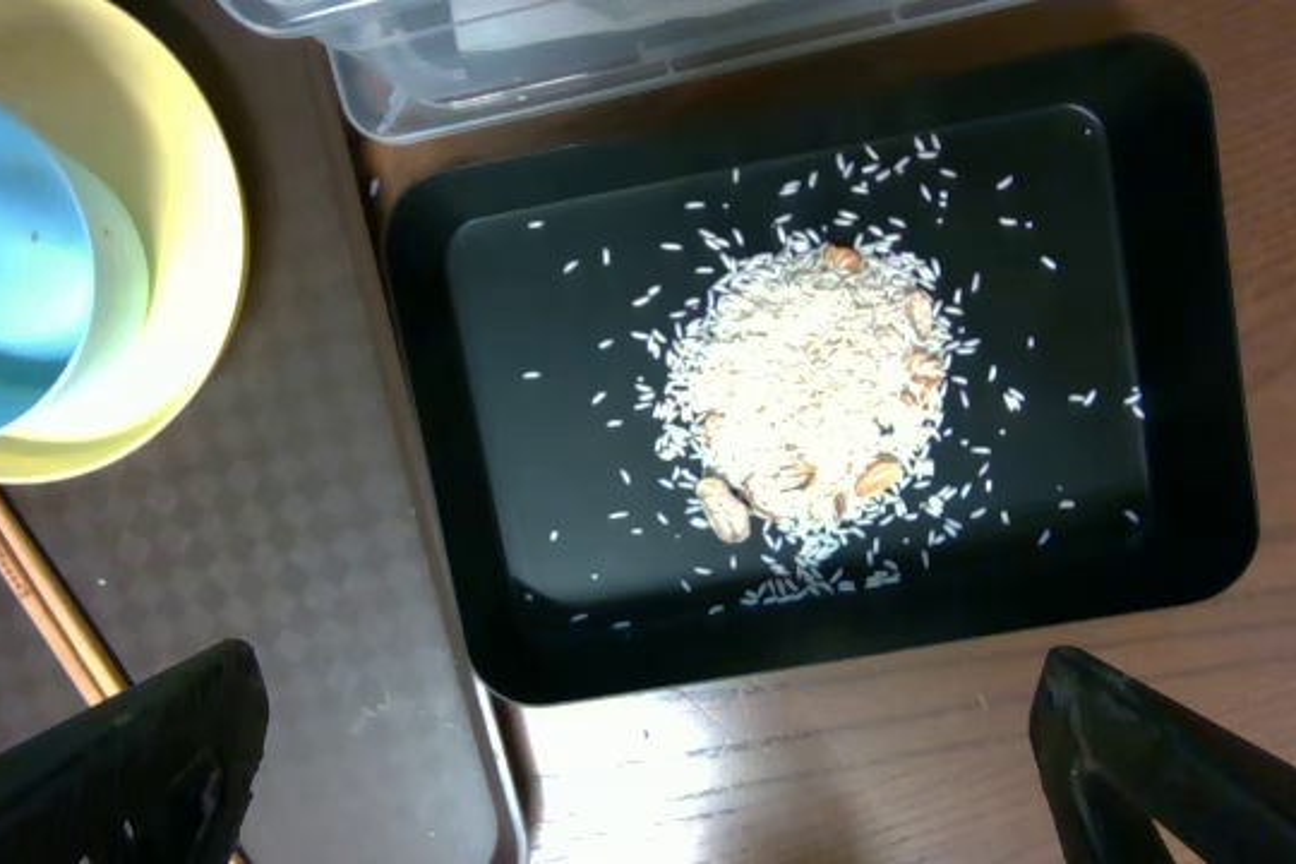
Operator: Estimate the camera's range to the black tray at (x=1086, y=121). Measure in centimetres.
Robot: 28.0
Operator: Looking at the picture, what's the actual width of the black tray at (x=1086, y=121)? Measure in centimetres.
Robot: 19.6
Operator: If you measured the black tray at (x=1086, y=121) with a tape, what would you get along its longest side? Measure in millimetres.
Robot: 279
